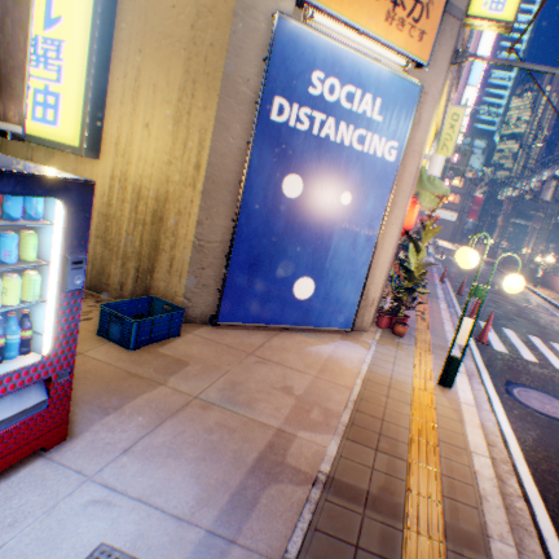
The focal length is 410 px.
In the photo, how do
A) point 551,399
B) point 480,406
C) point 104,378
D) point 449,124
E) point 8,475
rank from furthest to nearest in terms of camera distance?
1. point 449,124
2. point 551,399
3. point 480,406
4. point 104,378
5. point 8,475

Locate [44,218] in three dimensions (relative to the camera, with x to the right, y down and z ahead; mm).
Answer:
(-1538, -397, 2901)

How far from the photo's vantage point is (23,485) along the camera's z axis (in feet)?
9.57

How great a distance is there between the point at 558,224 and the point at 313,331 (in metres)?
68.3

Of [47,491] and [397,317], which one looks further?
[397,317]

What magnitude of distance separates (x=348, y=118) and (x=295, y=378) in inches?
157

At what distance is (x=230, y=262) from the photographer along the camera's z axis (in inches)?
248

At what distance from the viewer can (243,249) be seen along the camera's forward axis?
6.32 m

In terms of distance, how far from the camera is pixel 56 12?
6.05 m

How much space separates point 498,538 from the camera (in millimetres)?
3244

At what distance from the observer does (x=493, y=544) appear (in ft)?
10.4

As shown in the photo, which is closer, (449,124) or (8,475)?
(8,475)

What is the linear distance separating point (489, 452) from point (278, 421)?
2.84 metres

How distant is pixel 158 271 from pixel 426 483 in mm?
4674

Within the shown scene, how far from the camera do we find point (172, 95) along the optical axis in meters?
5.99

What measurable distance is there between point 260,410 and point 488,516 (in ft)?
7.90

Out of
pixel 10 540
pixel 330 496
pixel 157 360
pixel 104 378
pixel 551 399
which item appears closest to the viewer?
pixel 10 540

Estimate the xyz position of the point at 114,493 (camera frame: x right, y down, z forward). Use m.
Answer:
(-1.17, 1.54, 2.99)

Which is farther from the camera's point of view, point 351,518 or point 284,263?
point 284,263

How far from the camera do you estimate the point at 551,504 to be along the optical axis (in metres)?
4.20

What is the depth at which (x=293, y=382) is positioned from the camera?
5303 millimetres

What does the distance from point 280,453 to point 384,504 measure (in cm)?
103

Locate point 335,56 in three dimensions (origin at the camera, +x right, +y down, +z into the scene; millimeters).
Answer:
(830, -3170, 6046)
